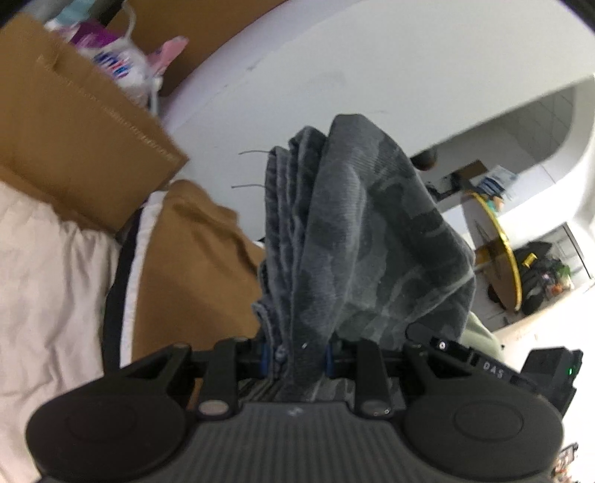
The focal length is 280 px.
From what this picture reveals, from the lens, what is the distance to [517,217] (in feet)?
5.163

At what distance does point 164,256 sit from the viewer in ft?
0.813

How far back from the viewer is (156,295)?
22.9cm

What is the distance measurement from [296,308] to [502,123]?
11.081ft

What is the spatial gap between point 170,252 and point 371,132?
0.220 m

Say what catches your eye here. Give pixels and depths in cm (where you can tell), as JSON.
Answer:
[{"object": "brown cloth", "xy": [193, 268], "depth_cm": 27.0}, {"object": "bunched grey camouflage garment", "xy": [357, 238]}]

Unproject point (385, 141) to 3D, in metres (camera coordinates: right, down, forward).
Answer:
(0.042, -0.055, 0.117)

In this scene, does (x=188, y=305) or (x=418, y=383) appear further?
(x=188, y=305)

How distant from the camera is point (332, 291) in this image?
111 millimetres

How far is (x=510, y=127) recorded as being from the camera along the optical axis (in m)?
2.036

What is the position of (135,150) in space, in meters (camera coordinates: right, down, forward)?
(-0.170, -0.112, 0.235)

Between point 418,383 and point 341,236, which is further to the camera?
point 341,236

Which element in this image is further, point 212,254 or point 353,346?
point 212,254

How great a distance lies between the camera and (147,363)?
7.4 centimetres

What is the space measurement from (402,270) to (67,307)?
365 millimetres

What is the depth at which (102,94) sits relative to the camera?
0.191 meters

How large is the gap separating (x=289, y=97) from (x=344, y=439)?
327 millimetres

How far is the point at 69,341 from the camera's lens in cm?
23.2
